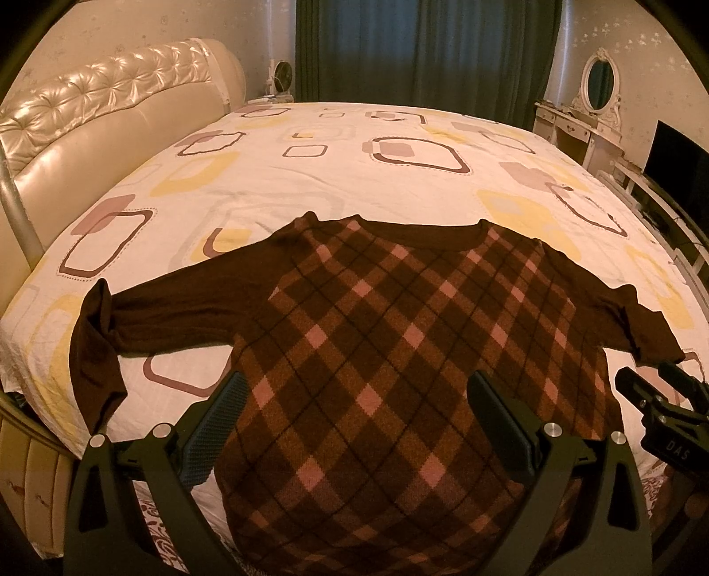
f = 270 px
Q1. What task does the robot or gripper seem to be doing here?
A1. It seems to be handling or folding a piece of clothing laid out on a bed.

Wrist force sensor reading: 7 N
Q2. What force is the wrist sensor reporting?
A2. The wrist sensor is reporting a force of 7 N.

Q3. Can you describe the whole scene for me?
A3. A brown checked long-sleeved top is spread out on a bed with a pale patterned sheet, and two dark gripper fingers are in front of it. The bed has a shiny tufted headboard on the left, and there are dark curtains at the back. On the right are a white dressing table with an oval mirror and a black screen.

Q4. What depth does the camera see point column 384, row 300 at?
A4. Approx. 26.5 centimeters

Q5. Do you think point column 412, row 453 or point column 434, row 129 is closer to the camera?
A5. Point column 412, row 453

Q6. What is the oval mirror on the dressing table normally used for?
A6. Looking at your reflection

Q7. quick q: the white sheet near column 311, row 177 farther from cam than the brown sweater near column 376, row 332?
A7. Yes

